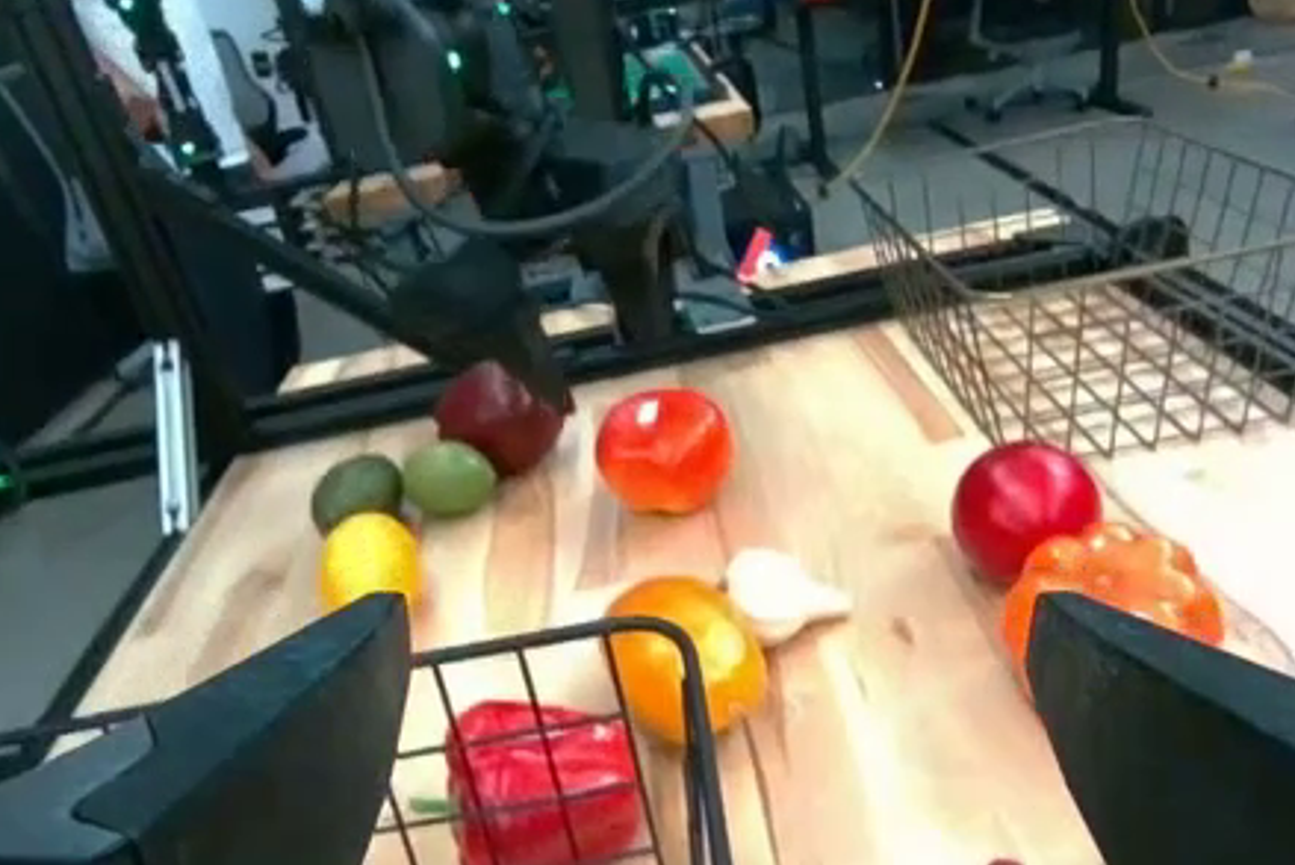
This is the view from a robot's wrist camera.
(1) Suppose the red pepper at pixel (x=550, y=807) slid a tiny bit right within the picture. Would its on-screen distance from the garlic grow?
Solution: No.
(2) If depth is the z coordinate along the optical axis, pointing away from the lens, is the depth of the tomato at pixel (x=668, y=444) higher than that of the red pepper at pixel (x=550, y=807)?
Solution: Yes.
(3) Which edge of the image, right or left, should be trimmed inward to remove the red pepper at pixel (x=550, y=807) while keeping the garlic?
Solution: Left.
